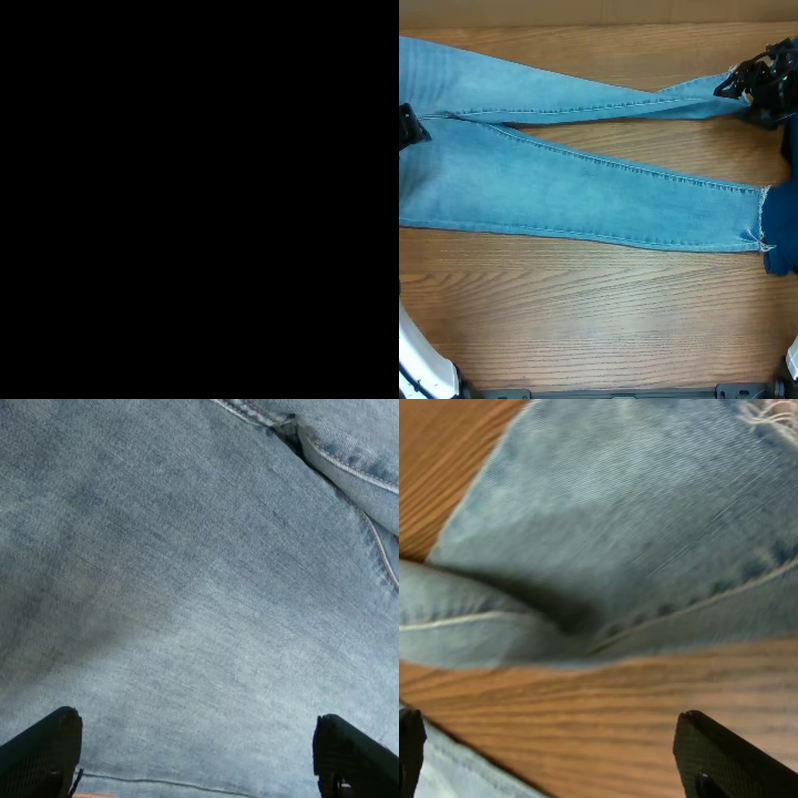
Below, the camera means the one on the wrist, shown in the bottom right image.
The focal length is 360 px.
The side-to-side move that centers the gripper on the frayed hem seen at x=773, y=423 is 6.2 centimeters to the right.
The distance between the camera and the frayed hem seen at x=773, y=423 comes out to 9.8 centimeters.
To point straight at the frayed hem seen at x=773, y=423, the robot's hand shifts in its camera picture up.
